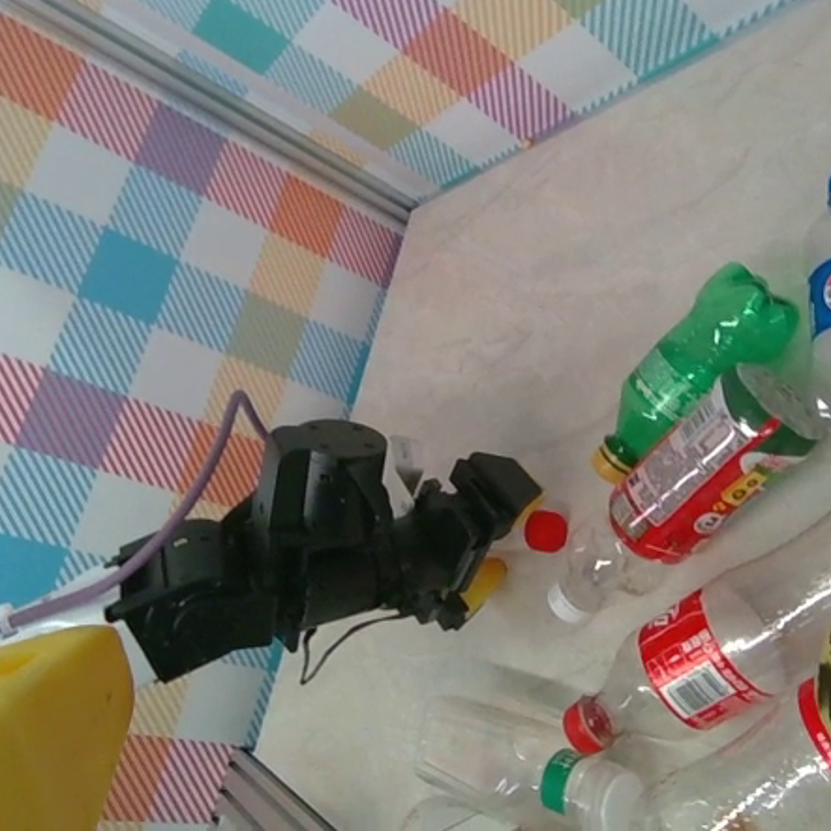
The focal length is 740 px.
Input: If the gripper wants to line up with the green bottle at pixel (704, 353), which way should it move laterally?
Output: right
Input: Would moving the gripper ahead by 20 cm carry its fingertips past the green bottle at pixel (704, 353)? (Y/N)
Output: N.
